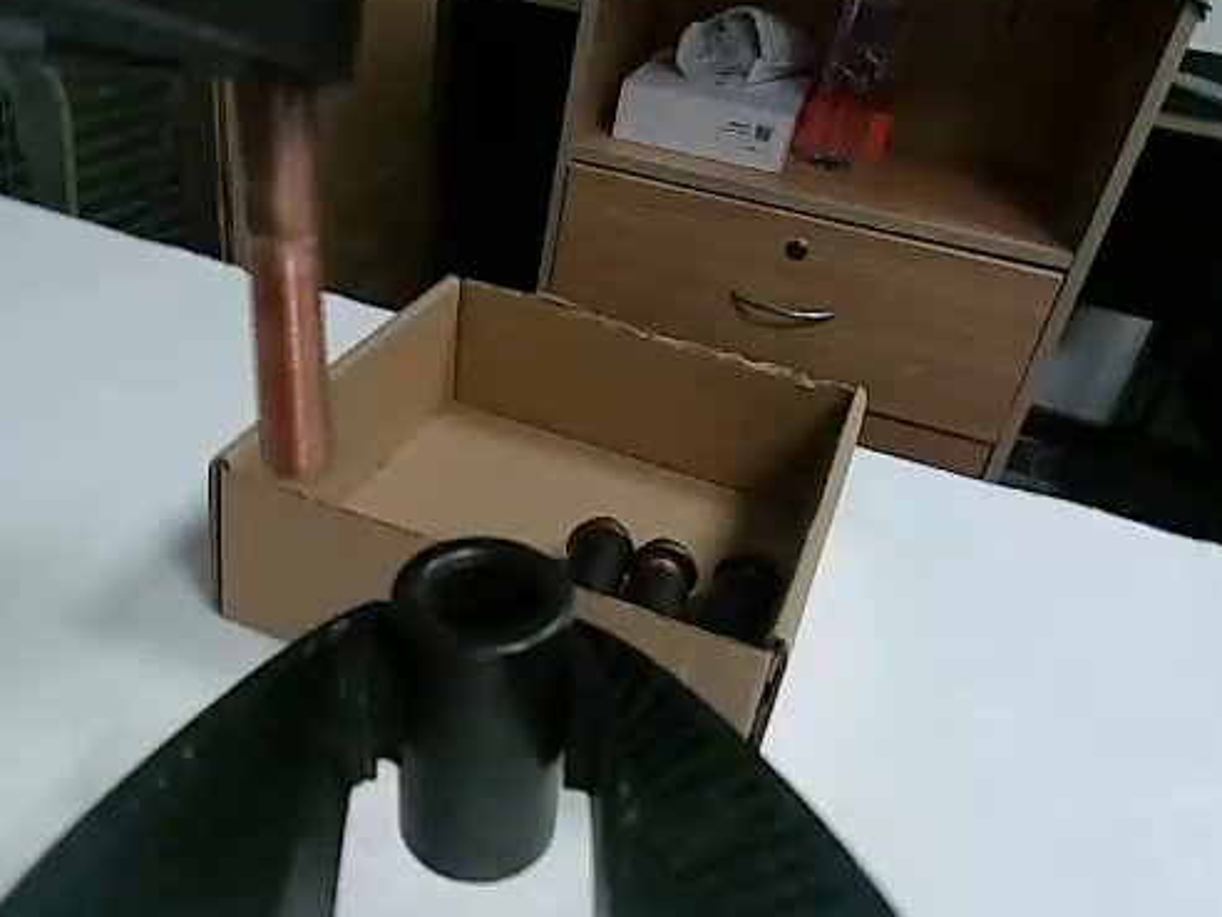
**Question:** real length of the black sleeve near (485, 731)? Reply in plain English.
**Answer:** The span of the black sleeve near (485, 731) along its longest direction is 4.4 cm.

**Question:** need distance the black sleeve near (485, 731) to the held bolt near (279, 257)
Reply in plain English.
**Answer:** The real-world distance between the black sleeve near (485, 731) and the held bolt near (279, 257) is approximately 6.7 cm.

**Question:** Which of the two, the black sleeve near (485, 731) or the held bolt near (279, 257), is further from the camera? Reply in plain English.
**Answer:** Seen from the camera, of the black sleeve near (485, 731) and the held bolt near (279, 257) the further one is the held bolt.

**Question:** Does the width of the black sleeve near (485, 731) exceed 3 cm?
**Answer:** nope

